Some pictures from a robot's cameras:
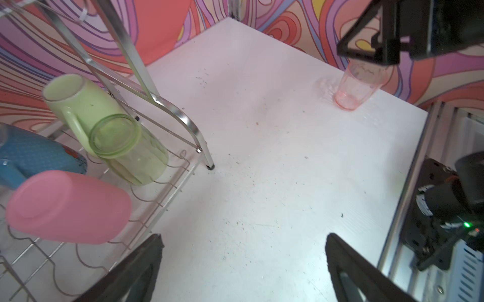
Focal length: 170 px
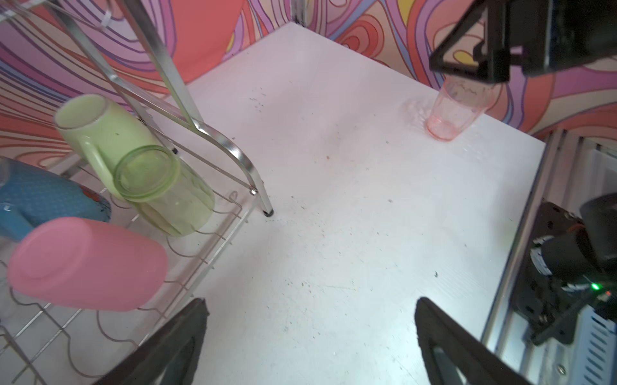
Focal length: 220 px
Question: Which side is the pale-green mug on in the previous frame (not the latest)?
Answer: left

